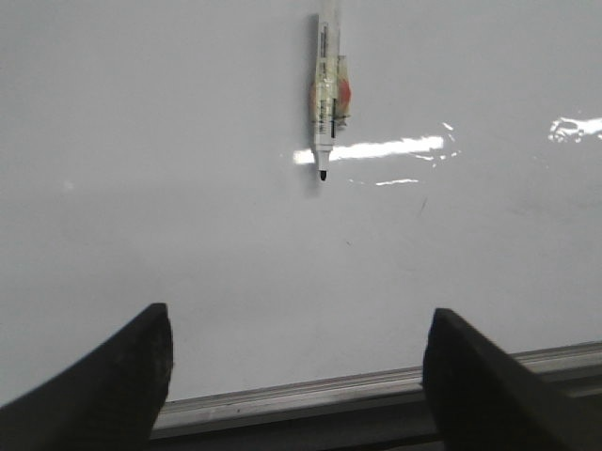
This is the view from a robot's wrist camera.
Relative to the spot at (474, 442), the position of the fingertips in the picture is higher.
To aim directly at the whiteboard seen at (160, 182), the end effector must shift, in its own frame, down.
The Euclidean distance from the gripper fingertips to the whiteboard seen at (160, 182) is 25.1 cm.
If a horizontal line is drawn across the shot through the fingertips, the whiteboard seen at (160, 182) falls above it.
